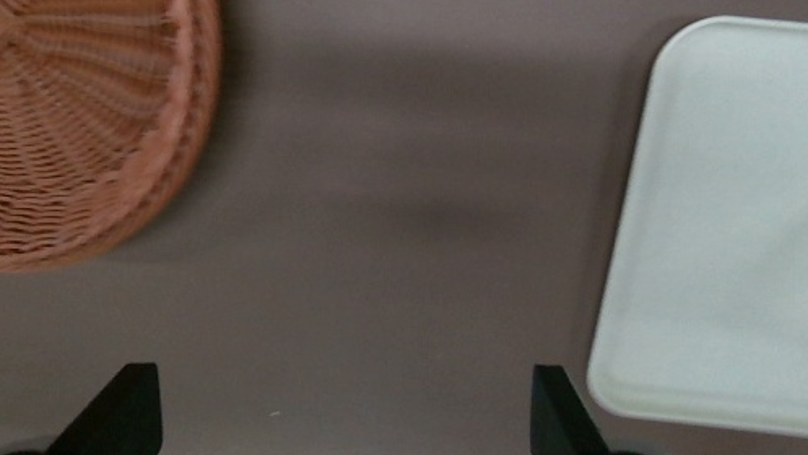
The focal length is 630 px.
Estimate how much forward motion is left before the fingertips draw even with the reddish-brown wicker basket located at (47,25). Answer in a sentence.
The along-axis distance from the fingertips to the reddish-brown wicker basket located at (47,25) works out to 0.228 meters.
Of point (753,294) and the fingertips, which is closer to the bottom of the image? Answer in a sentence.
The fingertips are nearer the bottom of the image than point (753,294).
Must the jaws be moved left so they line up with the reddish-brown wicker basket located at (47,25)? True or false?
true
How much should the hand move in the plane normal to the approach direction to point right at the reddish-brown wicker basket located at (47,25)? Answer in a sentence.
The sideways and vertical offset from the gripper's axis to the reddish-brown wicker basket located at (47,25) is 0.193 meters to the left and 0.102 meters up.
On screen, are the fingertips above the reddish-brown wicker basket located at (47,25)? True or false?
False.
